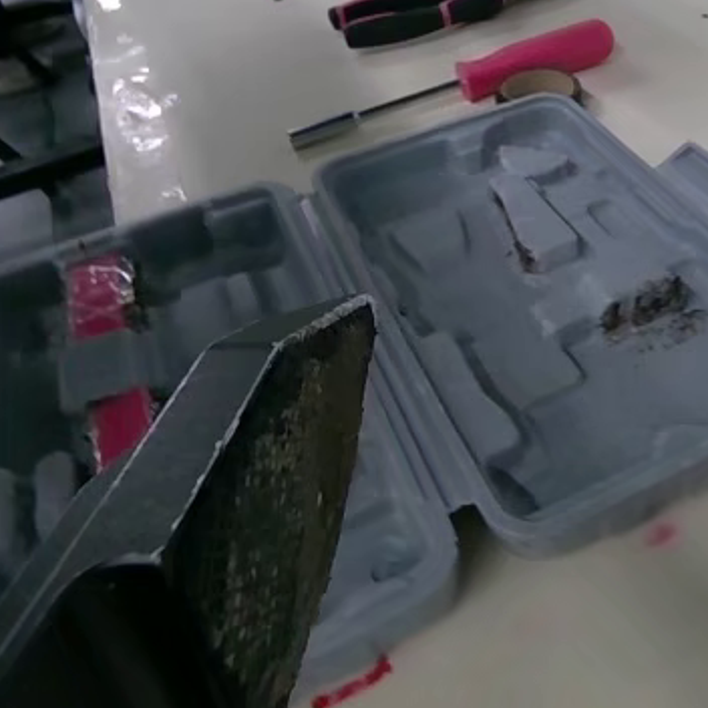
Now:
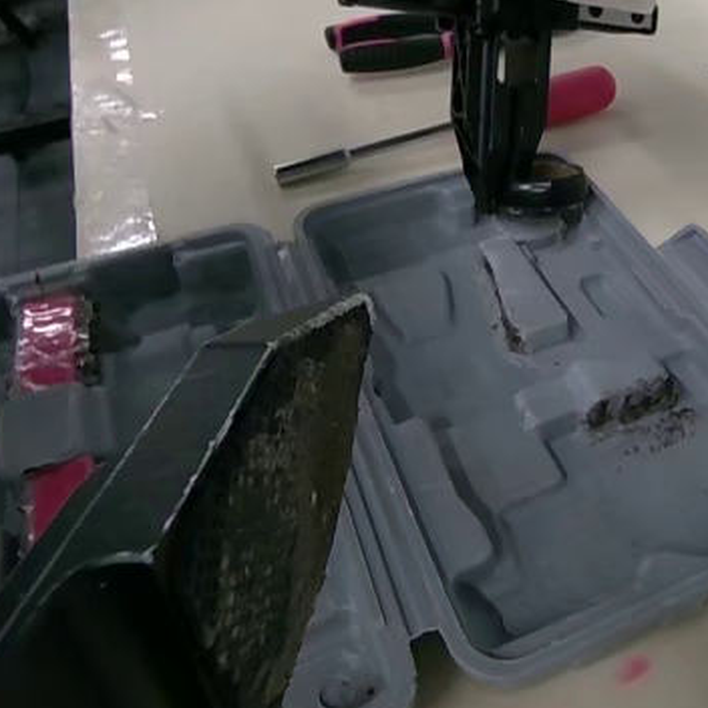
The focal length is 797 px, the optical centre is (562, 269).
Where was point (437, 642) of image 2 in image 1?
[474, 513]
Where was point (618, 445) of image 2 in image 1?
[633, 345]
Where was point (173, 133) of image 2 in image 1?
[194, 117]
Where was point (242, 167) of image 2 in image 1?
[259, 135]
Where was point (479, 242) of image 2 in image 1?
[489, 180]
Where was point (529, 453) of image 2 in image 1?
[549, 357]
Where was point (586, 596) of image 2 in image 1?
[610, 470]
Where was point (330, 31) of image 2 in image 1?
[333, 11]
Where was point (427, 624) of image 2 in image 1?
[463, 499]
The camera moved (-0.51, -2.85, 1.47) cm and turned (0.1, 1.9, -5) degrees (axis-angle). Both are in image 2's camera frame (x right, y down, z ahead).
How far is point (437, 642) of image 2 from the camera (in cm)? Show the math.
Same point in image 1: (474, 513)
Lens distortion: small
With the camera's turn undone = (474, 513) rotated by (-0.1, -1.9, 5) degrees = (426, 506)
Disparity in y = 506 - 642 = -136 px
Pixels from centre = 506 - 269 = 237 px
Depth = (focal length * move down - pixels from centre * move ahead) / disparity = (797 * (-2.85) - 237 * 1.47) / (-136) = (-2271.45 - 348.39) / (-136) = -2619.84 / (-136) = 19.3 cm
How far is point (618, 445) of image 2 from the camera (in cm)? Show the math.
Same point in image 1: (633, 345)
Lens distortion: small
With the camera's turn undone = (633, 345) rotated by (-0.1, -1.9, 5) degrees = (600, 351)
Disparity in y = 351 - 445 = -94 px
Pixels from centre = 351 - 269 = 82 px
Depth = (focal length * move down - pixels from centre * move ahead) / disparity = (797 * (-2.85) - 82 * 1.47) / (-94) = (-2271.45 - 120.54) / (-94) = -2391.99 / (-94) = 25.4 cm
